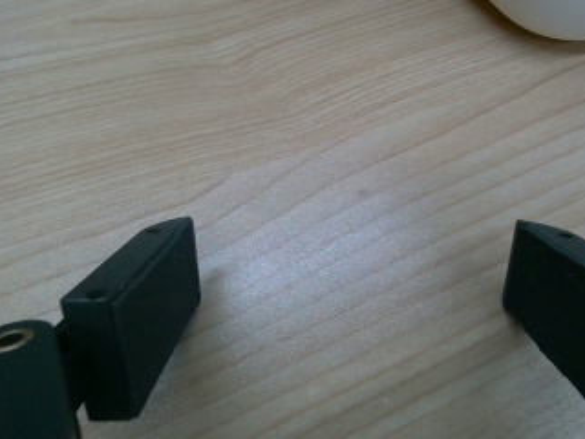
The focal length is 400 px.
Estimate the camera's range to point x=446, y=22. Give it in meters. 0.151 meters, roughly.
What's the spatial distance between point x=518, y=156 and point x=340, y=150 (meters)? roughly 0.056 meters
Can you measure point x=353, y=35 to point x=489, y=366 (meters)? Around 0.122 meters, point to point.
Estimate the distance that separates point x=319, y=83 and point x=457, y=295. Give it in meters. approx 0.085 meters
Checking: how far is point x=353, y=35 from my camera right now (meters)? It's 0.150 meters away.
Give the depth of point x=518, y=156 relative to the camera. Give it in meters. Around 0.122 meters.
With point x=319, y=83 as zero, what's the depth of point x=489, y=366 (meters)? About -0.045 meters.
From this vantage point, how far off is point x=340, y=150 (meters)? The depth is 0.126 meters.
